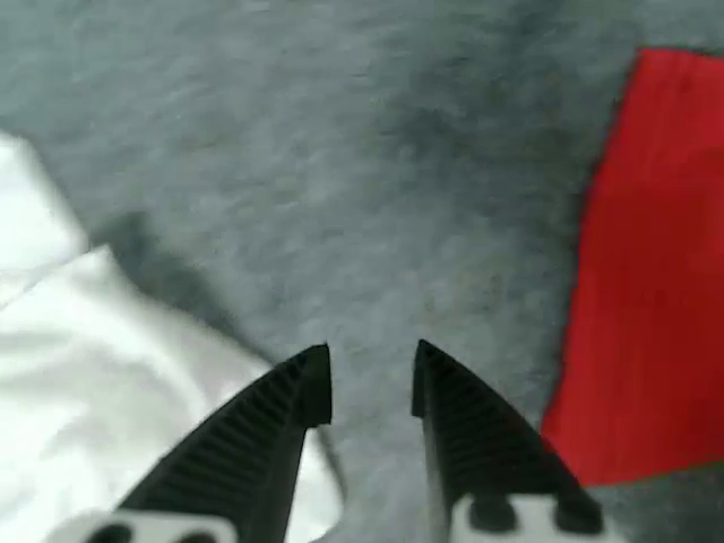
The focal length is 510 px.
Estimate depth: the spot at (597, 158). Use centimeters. 20.2 cm.
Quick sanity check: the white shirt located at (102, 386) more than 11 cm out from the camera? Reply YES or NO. YES.
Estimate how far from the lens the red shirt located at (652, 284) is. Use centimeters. 19.8 cm.
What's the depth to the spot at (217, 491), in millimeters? 82 mm.
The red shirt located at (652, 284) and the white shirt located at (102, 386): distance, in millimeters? 214 mm.
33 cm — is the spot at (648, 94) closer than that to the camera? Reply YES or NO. YES.
